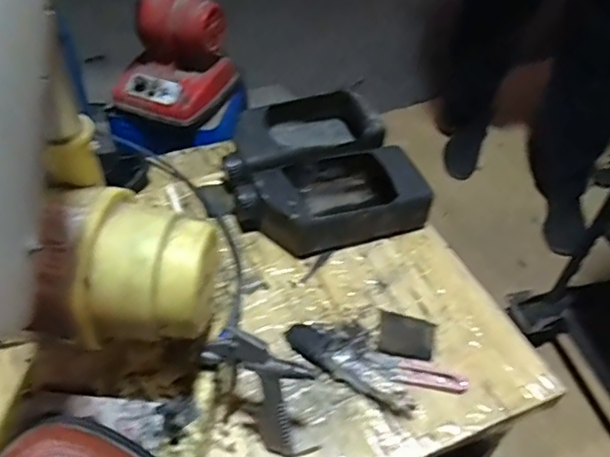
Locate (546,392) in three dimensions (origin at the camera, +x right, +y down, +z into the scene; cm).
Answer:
(23.8, 16.2, 54.2)

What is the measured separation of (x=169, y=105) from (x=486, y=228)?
0.907 m

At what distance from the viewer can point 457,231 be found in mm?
1514

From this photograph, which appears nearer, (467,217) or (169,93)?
(169,93)

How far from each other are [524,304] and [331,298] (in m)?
0.669

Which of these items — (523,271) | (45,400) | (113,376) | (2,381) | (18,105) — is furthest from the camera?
(523,271)

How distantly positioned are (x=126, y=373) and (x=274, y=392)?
133 millimetres

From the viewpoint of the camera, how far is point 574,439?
1052 mm

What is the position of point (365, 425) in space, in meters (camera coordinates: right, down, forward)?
(0.057, 0.185, 0.514)

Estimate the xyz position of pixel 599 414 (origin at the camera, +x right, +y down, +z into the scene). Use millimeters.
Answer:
(584, 369, 1090)

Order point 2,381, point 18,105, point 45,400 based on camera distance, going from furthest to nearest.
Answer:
point 2,381 → point 45,400 → point 18,105

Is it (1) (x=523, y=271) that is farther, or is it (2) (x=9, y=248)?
(1) (x=523, y=271)

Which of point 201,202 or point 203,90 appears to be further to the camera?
point 203,90

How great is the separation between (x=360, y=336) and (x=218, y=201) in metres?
0.255

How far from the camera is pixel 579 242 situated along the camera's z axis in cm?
134.3

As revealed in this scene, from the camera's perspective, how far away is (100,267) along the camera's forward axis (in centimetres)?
37.6

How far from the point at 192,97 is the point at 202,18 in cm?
14.2

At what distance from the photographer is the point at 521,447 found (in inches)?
41.61

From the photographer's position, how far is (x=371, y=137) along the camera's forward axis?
0.733m

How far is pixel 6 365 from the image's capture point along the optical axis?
54.1 centimetres

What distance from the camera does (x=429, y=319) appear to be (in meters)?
0.600

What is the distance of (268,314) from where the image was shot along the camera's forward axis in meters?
0.605

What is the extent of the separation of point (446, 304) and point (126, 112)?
75.1 cm
